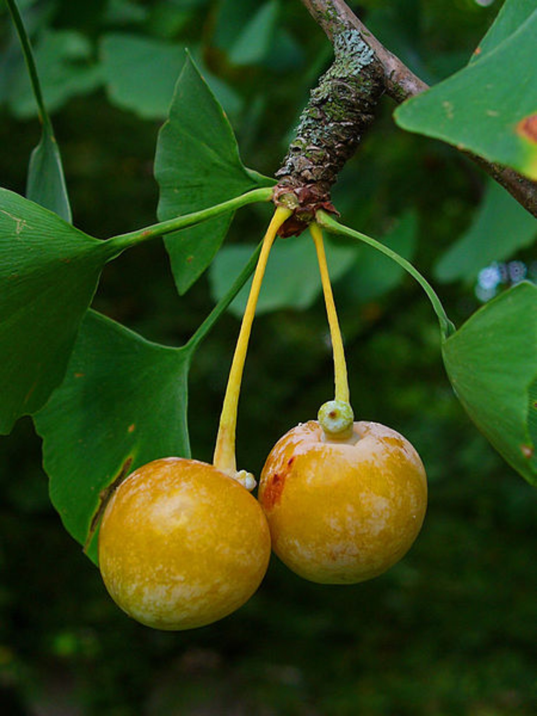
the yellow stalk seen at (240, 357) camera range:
172 millimeters.
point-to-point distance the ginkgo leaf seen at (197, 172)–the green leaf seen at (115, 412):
43 millimeters.
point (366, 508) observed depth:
161 millimeters.
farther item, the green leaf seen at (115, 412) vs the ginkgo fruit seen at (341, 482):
The green leaf.
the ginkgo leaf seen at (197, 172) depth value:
207 millimeters.
